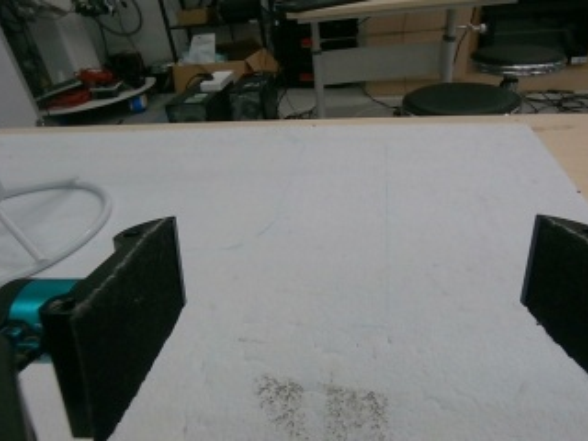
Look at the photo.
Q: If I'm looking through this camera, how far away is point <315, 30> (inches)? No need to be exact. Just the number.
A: 66
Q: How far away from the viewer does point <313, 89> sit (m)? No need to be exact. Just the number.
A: 2.66
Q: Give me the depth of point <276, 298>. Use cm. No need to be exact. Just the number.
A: 20
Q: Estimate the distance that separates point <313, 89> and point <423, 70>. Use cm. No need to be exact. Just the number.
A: 97
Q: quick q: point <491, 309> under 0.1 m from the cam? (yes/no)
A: No.
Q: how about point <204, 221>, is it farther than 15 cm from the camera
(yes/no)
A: Yes.
